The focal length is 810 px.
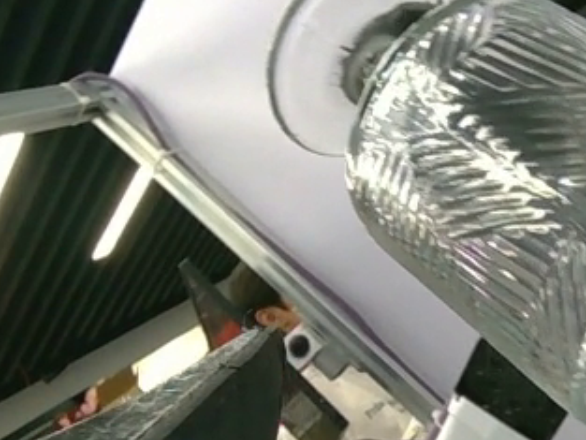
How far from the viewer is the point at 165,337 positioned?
179.64 inches

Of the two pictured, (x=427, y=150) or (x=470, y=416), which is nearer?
(x=427, y=150)

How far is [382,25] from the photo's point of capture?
8.77 inches

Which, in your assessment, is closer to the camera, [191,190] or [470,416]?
[470,416]

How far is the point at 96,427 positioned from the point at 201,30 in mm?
780

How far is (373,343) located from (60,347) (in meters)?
3.72

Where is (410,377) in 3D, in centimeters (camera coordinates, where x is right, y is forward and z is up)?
(12.3, 83.3, -16.4)

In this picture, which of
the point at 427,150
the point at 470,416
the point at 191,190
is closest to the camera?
the point at 427,150

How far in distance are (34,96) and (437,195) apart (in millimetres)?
774

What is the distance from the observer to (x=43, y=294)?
390.6 centimetres

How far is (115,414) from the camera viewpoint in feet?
0.36

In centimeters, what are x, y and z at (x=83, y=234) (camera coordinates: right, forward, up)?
(-87.7, 382.8, -7.3)

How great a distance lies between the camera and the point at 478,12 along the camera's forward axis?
0.17m

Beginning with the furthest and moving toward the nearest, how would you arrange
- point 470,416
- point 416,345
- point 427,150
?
point 416,345
point 470,416
point 427,150

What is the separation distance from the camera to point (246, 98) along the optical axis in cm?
84.8

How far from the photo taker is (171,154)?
908mm

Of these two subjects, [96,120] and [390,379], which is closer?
[390,379]

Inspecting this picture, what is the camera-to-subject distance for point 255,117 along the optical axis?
84.9cm

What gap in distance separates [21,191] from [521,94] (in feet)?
10.95

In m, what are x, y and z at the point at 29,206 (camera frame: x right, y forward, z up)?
(-0.976, 3.421, 0.043)

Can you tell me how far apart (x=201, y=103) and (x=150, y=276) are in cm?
375.1

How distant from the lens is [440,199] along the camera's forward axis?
0.16m

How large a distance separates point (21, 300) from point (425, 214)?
3.83 meters
